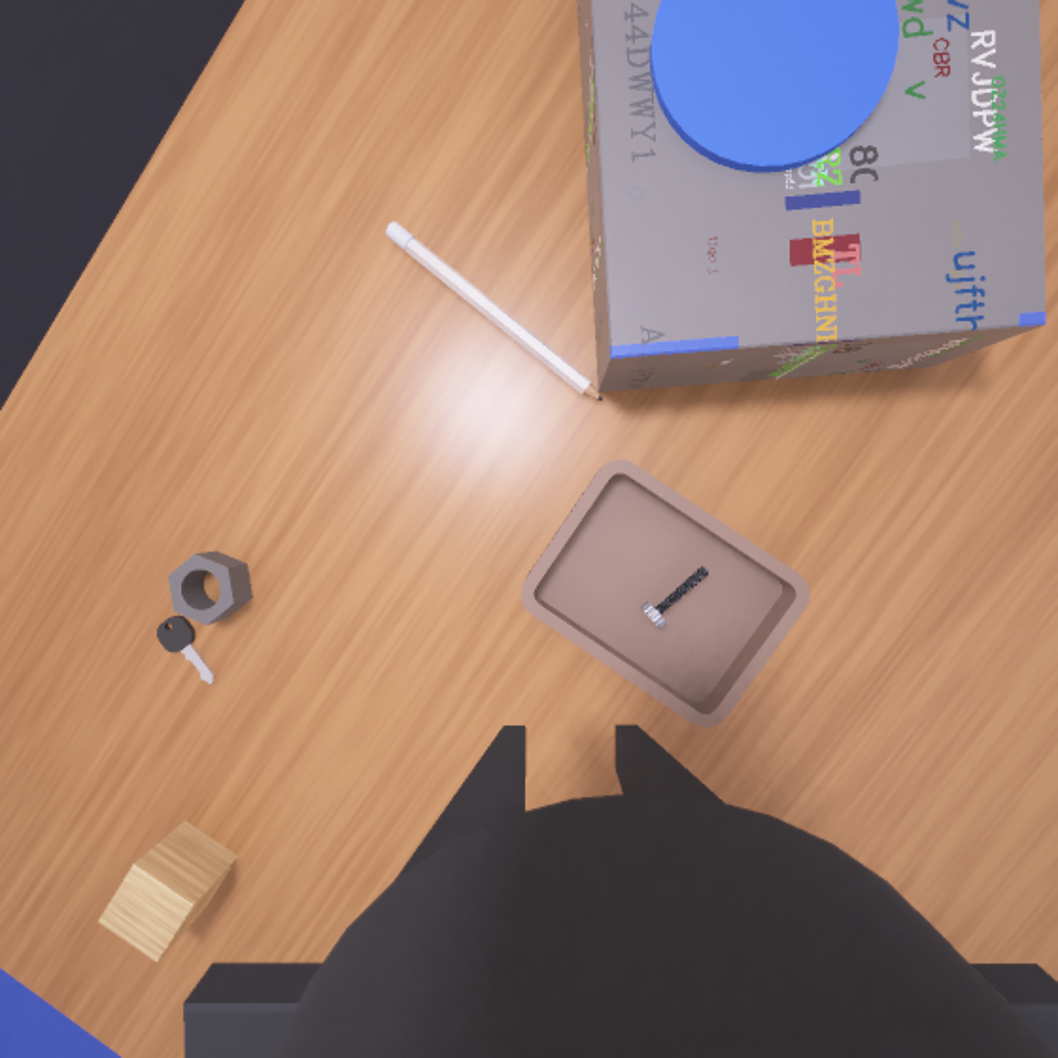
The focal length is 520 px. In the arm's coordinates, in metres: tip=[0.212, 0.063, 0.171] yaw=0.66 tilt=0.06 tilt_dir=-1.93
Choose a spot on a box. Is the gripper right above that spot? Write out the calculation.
Box: pixel (828, 231)
Where the gripper would land: (564, 634)
Offset right in the image ≈ 0.100 m
Offset up in the image ≈ 0.170 m
Image right, in the arm's axes = (cos(yaw), sin(yaw)) = (cos(0.66), sin(0.66)) = (0.790, 0.613)
Image up, in the arm's axes = (-sin(yaw), cos(yaw)) = (-0.613, 0.790)
Move = offset right × image right + offset up × image up = 0.100 × (0.790, 0.613) + 0.170 × (-0.613, 0.790) = (-0.025, 0.196) m
New position = tip + move = (0.212, 0.063) + (-0.025, 0.196) = (0.187, 0.259) m
Distance to move = √((-0.025)² + 0.196²) = 0.198 m
Lined up (within 0.02 m)? 0.198 ≥ 0.02, so no
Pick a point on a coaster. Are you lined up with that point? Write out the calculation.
Coaster: pixel (771, 76)
Where the gripper would land: (564, 634)
Offset right in the image ≈ 0.077 m
Offset up in the image ≈ 0.225 m
Image right, in the arm's axes = (cos(yaw), sin(yaw)) = (cos(0.66), sin(0.66)) = (0.790, 0.613)
Image up, in the arm's axes = (-sin(yaw), cos(yaw)) = (-0.613, 0.790)
Move = offset right × image right + offset up × image up = 0.077 × (0.790, 0.613) + 0.225 × (-0.613, 0.790) = (-0.077, 0.225) m
New position = tip + move = (0.212, 0.063) + (-0.077, 0.225) = (0.135, 0.288) m
Distance to move = √((-0.077)² + 0.225²) = 0.238 m
Lined up (within 0.02 m)? 0.238 ≥ 0.02, so no
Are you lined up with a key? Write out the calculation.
Key: pixel (184, 643)
Where the gripper would land: (564, 634)
Offset right in the image ≈ -0.205 m
Offset up in the image ≈ -0.005 m
Image right, in the arm's axes = (cos(yaw), sin(yaw)) = (cos(0.66), sin(0.66)) = (0.790, 0.613)
Image up, in the arm's axes = (-sin(yaw), cos(yaw)) = (-0.613, 0.790)
Move = offset right × image right + offset up × image up = -0.205 × (0.790, 0.613) + (-0.005) × (-0.613, 0.790) = (-0.159, -0.130) m
New position = tip + move = (0.212, 0.063) + (-0.159, -0.130) = (0.053, -0.067) m
Distance to move = √((-0.159)² + (-0.130)²) = 0.205 m
Lined up (within 0.02 m)? 0.205 ≥ 0.02, so no
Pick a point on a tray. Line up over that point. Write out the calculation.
Tray: pixel (648, 567)
Where the gripper would land: (564, 634)
Offset right in the image ≈ 0.043 m
Offset up in the image ≈ 0.036 m
Image right, in the arm's axes = (cos(yaw), sin(yaw)) = (cos(0.66), sin(0.66)) = (0.790, 0.613)
Image up, in the arm's axes = (-sin(yaw), cos(yaw)) = (-0.613, 0.790)
Move = offset right × image right + offset up × image up = 0.043 × (0.790, 0.613) + 0.036 × (-0.613, 0.790) = (0.012, 0.055) m
New position = tip + move = (0.212, 0.063) + (0.012, 0.055) = (0.224, 0.118) m
Distance to move = √(0.012² + 0.055²) = 0.056 m
Lined up before moving (within 0.02 m)? 0.056 ≥ 0.02, so no
